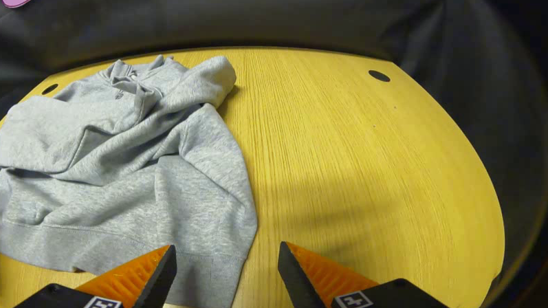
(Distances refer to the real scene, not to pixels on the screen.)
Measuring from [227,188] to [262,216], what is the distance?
44mm

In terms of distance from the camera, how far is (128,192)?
0.548ft

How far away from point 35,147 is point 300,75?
0.462 metres

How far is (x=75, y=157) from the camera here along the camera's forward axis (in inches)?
6.53

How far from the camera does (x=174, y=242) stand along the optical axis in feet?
0.490

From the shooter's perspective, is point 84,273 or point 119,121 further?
point 119,121

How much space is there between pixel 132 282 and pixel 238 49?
1.807 ft

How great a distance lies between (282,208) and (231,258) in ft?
0.235

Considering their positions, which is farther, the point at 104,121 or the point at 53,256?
the point at 104,121

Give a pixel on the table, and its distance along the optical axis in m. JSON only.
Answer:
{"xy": [373, 179], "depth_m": 0.240}

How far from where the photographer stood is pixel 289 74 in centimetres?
40.5

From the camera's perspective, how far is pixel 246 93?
0.342 metres

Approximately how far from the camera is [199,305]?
0.401 feet

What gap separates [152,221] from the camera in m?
0.160

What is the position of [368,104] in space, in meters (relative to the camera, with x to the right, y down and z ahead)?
(0.173, -0.098, 0.359)

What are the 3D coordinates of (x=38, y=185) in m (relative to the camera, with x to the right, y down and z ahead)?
(-0.279, 0.044, 0.149)

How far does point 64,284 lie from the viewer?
95 millimetres

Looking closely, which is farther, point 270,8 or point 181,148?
point 270,8
